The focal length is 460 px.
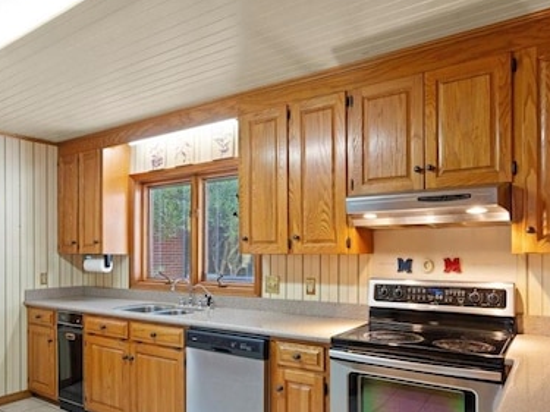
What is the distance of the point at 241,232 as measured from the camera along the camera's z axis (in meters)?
3.03

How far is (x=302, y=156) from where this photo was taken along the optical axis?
2.82 m

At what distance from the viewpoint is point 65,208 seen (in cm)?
418

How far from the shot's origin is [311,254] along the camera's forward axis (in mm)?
2850

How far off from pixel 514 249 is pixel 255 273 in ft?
5.42

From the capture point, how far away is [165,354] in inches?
115

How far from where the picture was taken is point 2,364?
3.69m

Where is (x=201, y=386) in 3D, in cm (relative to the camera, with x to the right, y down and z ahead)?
(-45, 111, 271)

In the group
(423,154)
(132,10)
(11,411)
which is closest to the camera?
(132,10)

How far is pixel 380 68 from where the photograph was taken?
103 inches

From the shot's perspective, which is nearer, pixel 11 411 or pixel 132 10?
pixel 132 10

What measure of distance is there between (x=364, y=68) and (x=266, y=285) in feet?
5.05

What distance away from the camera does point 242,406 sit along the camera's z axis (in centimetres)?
254

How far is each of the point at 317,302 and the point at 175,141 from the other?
5.82 ft

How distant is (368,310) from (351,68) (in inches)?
55.3

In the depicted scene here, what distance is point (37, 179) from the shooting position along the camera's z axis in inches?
162

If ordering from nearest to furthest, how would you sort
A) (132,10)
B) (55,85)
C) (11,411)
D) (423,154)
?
1. (132,10)
2. (423,154)
3. (55,85)
4. (11,411)

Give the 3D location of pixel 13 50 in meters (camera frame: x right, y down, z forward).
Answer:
(-1.36, -0.80, 2.35)

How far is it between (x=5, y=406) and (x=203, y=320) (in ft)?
7.26

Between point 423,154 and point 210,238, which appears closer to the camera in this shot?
point 423,154

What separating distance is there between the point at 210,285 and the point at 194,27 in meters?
2.00

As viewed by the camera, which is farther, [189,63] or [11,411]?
[11,411]

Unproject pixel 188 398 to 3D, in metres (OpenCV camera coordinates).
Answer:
(-0.54, 1.21, 2.76)
